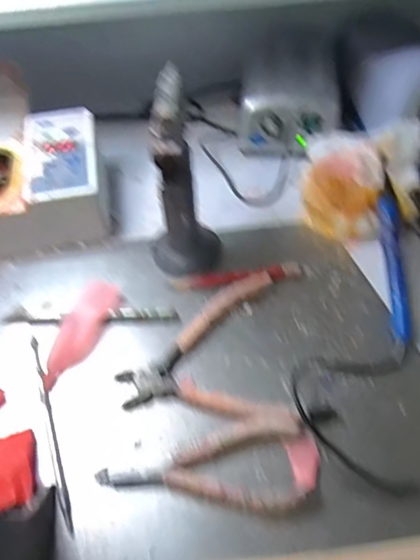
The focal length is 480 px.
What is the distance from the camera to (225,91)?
596mm

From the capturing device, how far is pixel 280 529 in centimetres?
27.5

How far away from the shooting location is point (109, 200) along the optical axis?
47.4 centimetres

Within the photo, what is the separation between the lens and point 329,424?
0.317 meters

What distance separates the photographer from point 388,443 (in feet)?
1.013

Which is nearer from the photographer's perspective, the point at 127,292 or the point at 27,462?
the point at 27,462

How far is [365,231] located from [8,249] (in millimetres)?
316

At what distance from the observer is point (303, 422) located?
31.2 cm

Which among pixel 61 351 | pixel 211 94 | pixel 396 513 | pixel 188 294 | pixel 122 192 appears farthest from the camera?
pixel 211 94

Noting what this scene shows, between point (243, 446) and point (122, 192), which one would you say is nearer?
point (243, 446)

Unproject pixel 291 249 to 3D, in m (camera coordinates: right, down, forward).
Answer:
(0.071, -0.027, 0.421)

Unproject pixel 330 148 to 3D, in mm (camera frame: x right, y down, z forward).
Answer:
(111, -121, 444)

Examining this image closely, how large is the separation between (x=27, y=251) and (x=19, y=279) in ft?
0.111

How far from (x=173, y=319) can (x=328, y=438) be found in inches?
5.67

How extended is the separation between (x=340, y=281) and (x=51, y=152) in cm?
27.5

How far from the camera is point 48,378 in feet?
1.144

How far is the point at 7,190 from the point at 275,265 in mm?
239

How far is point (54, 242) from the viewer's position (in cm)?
44.0

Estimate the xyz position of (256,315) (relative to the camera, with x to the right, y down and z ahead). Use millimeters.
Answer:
(37, 28, 380)

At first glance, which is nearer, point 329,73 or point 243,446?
point 243,446

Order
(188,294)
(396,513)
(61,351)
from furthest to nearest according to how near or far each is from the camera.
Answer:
(188,294), (61,351), (396,513)

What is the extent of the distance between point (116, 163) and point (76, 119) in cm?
7.5

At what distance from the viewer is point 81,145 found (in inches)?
16.98
